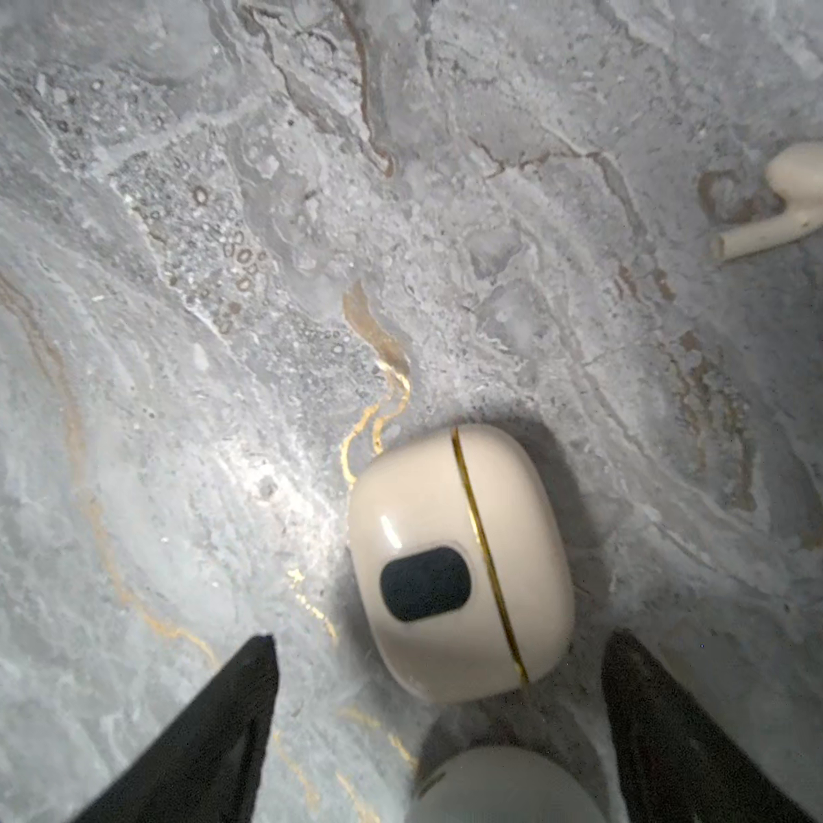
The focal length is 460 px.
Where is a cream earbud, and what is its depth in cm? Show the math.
Pixel: (802, 198)
Edge pixels: (766, 166), (808, 235)
Apparent size = sqrt((808 - 766)^2 + (235 - 166)^2) = 81 px
Physical size ≈ 1.8 cm
Depth = focal length * physical size / apparent size = 460 * 1.8 / 81 = 10.2 cm
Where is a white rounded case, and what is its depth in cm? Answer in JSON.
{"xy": [503, 784], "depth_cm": 9.7}
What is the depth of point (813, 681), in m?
0.11
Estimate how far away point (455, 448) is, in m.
0.10
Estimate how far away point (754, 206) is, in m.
0.11
